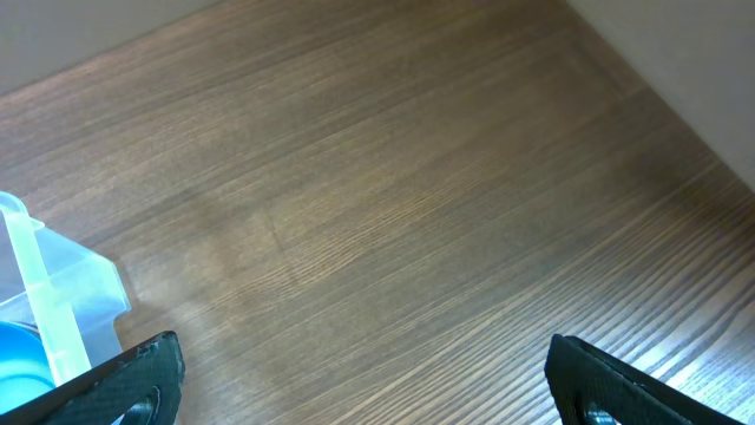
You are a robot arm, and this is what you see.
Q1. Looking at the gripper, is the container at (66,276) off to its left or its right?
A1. From what I can see, left.

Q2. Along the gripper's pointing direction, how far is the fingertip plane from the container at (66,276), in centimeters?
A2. Approx. 17.6 centimeters.

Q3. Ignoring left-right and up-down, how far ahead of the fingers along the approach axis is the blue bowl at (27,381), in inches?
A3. Around 5.8 inches to go.

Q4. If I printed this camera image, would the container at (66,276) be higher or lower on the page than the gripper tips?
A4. In the camera image, the container at (66,276) appears higher than the gripper tips.

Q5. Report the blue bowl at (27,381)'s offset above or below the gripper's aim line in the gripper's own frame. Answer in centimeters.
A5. It's 17.9 centimeters down.

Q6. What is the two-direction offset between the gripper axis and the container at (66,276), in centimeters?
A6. It's 24.3 centimeters left and 10.0 centimeters down in the gripper's frame.

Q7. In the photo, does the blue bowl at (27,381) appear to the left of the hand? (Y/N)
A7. Y

